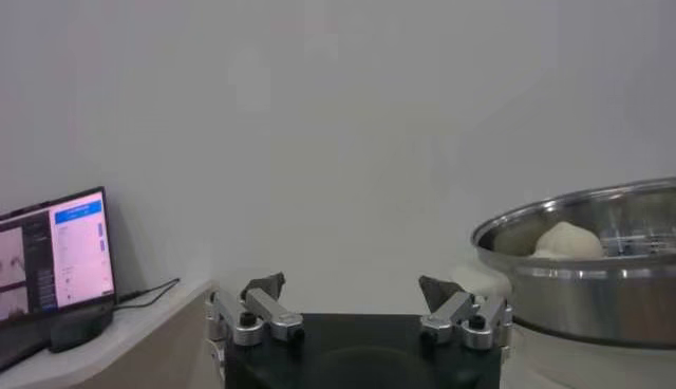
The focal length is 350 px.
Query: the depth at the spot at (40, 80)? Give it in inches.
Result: 30.6 in or so.
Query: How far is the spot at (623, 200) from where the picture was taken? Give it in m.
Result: Around 0.465 m.
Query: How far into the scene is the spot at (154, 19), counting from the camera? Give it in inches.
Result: That's 29.0 in.
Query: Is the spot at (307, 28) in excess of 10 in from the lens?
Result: Yes.
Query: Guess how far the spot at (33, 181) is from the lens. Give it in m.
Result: 0.799 m, roughly.
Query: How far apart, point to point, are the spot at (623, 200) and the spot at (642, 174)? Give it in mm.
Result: About 271 mm, straight-line.
